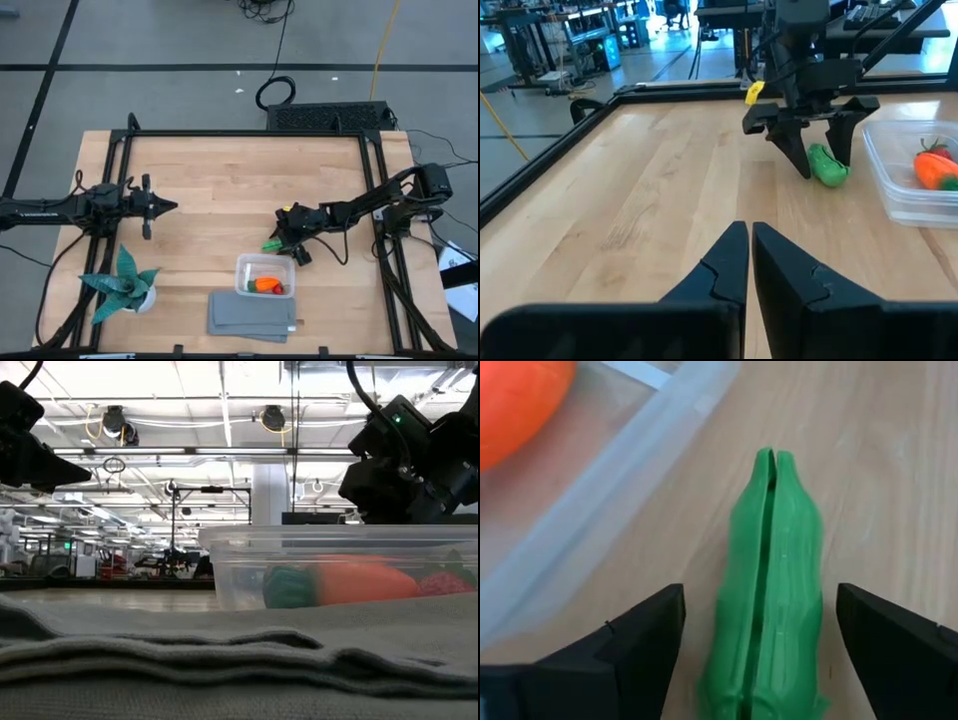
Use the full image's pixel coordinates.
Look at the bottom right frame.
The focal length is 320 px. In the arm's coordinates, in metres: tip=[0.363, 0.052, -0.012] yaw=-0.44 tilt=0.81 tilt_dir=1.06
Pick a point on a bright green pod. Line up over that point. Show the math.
Bright green pod: pixel (771, 590)
Spot straight below the gripper: (759, 596)
Offset right in the picture ≈ -0.003 m
Offset up in the picture ≈ -0.008 m
Picture right, in the arm's axes = (cos(yaw), sin(yaw)) = (cos(-0.44), sin(-0.44)) = (0.905, -0.426)
Picture up, in the arm's axes = (-sin(yaw), cos(yaw)) = (0.426, 0.905)
Move = offset right × picture right + offset up × picture up = -0.003 × (0.905, -0.426) + (-0.008) × (0.426, 0.905) = (-0.006, -0.006) m
Target = tip + move = (0.363, 0.052) + (-0.006, -0.006) = (0.357, 0.046) m
Length of the move = √((-0.006)² + (-0.006)²) = 0.008 m
Lined up to begin with (within 0.02 m)? 0.008 < 0.02, so yes
